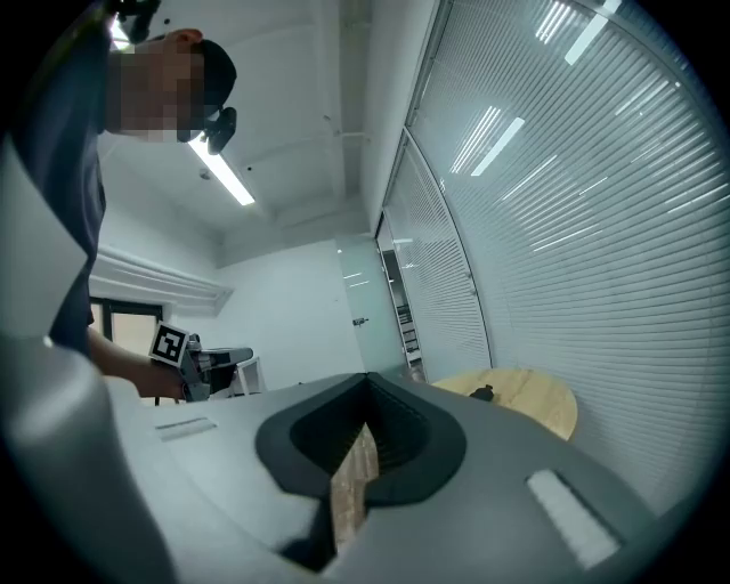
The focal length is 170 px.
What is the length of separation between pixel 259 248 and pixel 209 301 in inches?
54.01

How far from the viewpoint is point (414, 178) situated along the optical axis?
117.0 cm

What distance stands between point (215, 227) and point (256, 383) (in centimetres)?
302.7

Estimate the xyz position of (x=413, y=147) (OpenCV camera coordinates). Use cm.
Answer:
(34.8, -105.1, 103.6)

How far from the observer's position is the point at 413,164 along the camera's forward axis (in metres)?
1.12

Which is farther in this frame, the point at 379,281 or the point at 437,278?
the point at 379,281

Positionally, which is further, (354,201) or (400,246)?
(354,201)

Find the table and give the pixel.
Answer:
[530,399]

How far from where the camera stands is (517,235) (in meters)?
0.53

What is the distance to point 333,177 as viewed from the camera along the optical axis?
2.45 meters

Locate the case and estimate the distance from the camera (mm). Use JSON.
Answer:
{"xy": [483, 394], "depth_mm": 456}

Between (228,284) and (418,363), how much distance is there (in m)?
3.69

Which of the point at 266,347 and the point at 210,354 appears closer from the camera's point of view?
the point at 210,354

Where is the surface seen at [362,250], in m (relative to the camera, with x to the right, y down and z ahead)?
(-0.070, -0.657, 2.818)

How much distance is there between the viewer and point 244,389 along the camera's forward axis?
196.7 centimetres

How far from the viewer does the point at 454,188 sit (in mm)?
796

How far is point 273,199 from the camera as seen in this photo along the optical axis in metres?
2.64

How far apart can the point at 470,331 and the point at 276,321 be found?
2749mm

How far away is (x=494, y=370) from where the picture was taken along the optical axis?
65.0cm
